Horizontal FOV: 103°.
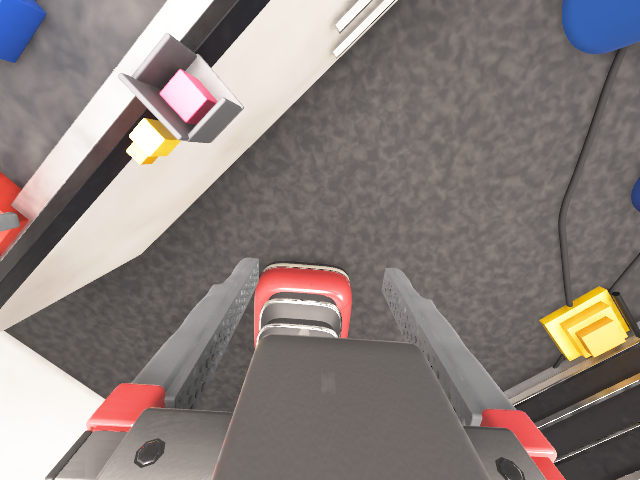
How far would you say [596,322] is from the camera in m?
1.29

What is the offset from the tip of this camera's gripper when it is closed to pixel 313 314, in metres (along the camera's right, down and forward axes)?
(-0.028, 0.288, 0.899)

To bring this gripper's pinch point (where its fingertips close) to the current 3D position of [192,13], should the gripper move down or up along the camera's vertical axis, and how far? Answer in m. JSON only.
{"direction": "up", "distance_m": 0.240}

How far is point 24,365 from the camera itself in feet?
4.78

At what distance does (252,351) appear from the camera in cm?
150.1

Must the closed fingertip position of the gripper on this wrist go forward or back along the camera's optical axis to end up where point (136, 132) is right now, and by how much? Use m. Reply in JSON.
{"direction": "forward", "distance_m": 0.099}

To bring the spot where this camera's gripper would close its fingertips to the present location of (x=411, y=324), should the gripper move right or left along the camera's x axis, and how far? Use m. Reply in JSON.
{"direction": "right", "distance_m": 0.041}

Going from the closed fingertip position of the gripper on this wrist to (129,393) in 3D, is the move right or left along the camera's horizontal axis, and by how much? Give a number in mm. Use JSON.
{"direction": "left", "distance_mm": 50}

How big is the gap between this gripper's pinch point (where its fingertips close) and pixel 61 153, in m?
0.34

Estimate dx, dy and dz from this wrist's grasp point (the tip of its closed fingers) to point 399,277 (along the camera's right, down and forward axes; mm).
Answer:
(46, -1, -16)

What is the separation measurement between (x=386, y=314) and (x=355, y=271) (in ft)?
1.04

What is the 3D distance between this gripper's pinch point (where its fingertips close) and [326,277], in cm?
99.8

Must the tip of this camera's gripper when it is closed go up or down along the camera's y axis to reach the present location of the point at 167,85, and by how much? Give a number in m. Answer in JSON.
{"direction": "up", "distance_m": 0.175}

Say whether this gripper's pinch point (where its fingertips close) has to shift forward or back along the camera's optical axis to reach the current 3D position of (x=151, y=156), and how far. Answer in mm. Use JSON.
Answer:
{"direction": "forward", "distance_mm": 110}

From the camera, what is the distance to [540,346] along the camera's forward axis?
4.781 ft

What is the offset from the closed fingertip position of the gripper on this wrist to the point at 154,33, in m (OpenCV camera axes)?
(-0.164, -0.226, 0.084)

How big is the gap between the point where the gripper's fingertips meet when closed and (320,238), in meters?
1.10

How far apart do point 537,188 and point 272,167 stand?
121.7 centimetres

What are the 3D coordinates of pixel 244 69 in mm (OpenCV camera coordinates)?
(-150, -339, 509)

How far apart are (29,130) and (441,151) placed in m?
1.23
